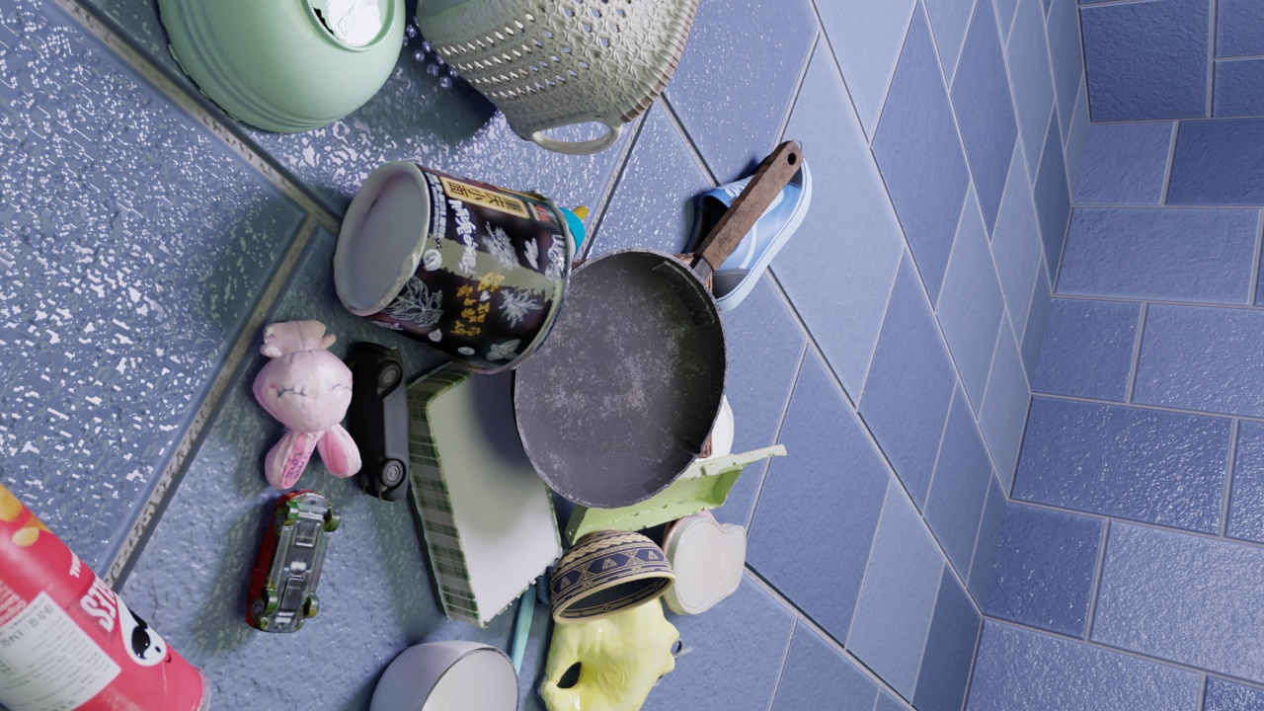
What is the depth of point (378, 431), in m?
0.61
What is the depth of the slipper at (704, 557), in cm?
101.3
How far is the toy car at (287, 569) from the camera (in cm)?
58.4
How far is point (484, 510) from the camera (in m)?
0.69
